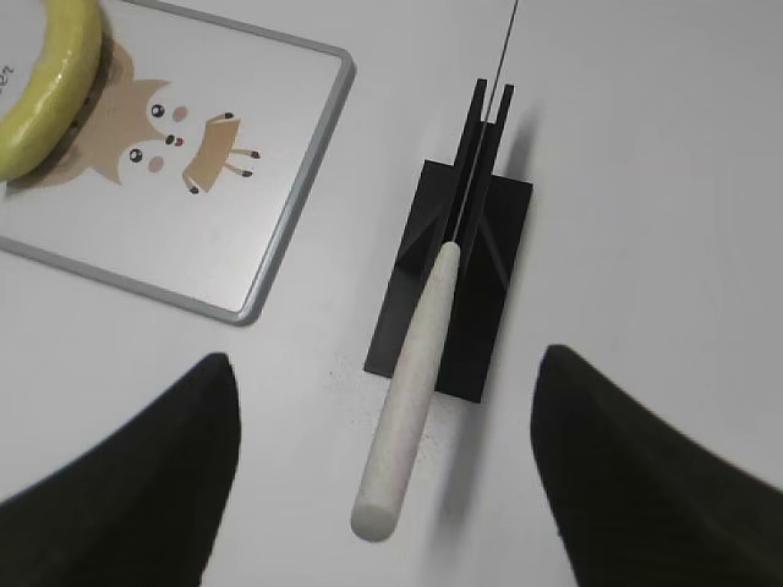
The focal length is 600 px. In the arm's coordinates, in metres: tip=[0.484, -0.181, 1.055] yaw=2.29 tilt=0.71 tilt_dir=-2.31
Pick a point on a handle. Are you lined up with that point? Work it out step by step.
Handle: pixel (400, 424)
Spot straight below the gripper: (413, 420)
Gap right in the image ~ -0.005 m
Gap up in the image ~ -0.002 m
Image right, in the arm's axes = (cos(yaw), sin(yaw)) = (cos(2.29), sin(2.29)) = (-0.659, 0.752)
Image up, in the arm's axes = (-sin(yaw), cos(yaw)) = (-0.752, -0.659)
Move = gap right * image right + gap up * image up = -0.005 * (-0.659, 0.752) + (-0.002) * (-0.752, -0.659) = (0.005, -0.002) m
Goal = tip + move = (0.484, -0.181) + (0.005, -0.002) = (0.489, -0.183) m
Length of the move = sqrt(0.005**2 + (-0.002)**2) = 0.005 m
Lined up (within 0.02 m)? 0.005 < 0.02, so yes
